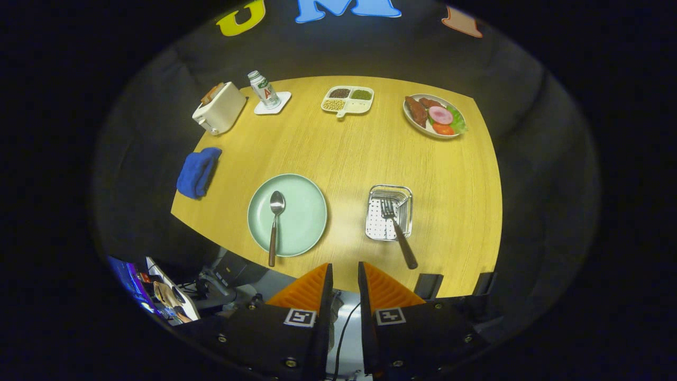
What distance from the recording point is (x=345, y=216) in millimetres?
388

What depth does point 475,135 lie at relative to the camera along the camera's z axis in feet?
1.320

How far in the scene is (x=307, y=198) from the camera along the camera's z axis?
0.409 m

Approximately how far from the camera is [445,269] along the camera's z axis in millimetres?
309

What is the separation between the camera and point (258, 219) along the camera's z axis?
405mm

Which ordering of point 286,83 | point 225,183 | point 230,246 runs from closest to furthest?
point 230,246 < point 225,183 < point 286,83

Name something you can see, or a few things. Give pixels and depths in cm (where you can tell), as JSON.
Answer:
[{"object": "wire cutlery holder", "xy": [377, 224]}, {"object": "white toaster", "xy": [219, 108], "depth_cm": 45.5}, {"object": "pale green plate", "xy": [304, 198], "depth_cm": 41.1}, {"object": "round wooden table", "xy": [349, 159], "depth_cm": 43.5}, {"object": "small bottle", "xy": [263, 89], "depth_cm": 43.6}, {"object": "spoon", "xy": [275, 225], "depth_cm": 37.8}]

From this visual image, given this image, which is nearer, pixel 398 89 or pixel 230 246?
pixel 230 246

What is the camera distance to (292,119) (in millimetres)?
520

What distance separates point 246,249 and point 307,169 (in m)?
0.299

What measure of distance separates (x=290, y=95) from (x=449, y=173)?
650 millimetres

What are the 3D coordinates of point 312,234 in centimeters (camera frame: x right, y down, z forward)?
(-6.9, 9.5, 37.8)

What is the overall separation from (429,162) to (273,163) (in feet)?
1.408

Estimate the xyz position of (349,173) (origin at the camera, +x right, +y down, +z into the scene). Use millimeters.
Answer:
(16, -68, 421)

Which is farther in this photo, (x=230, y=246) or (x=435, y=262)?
(x=230, y=246)

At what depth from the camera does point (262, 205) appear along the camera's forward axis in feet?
1.371

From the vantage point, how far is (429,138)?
42.1 centimetres

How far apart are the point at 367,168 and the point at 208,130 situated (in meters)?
0.682
